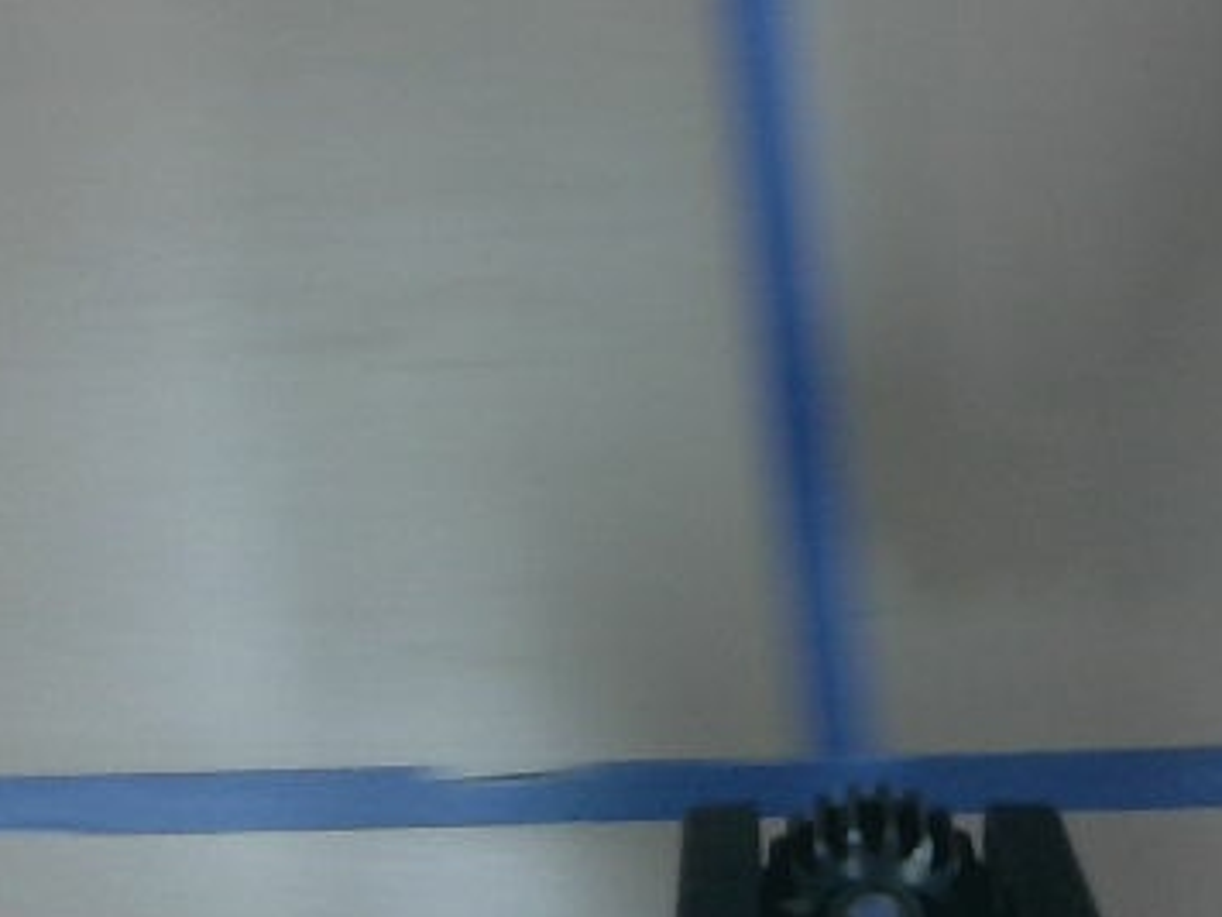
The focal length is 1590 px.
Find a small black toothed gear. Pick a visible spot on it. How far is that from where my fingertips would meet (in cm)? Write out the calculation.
Where the fingertips would meet: pixel (870, 904), depth ≈ 16.0 cm
Small black toothed gear: pixel (870, 884), depth ≈ 14.2 cm
Forward = object depth - fingertip depth = 14.2 - 16.0 = -1.8 cm
Right of the fingertips ≈ -0.1 cm
Down from the fingertips ≈ -0.8 cm
Total distance = sqrt(forward^2 + right^2 + down^2) = sqrt((-1.8)^2 + (-0.1)^2 + (-0.8)^2) = 2.0 cm
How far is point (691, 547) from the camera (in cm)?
23.2
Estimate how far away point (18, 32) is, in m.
0.23
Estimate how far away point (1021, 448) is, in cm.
22.8
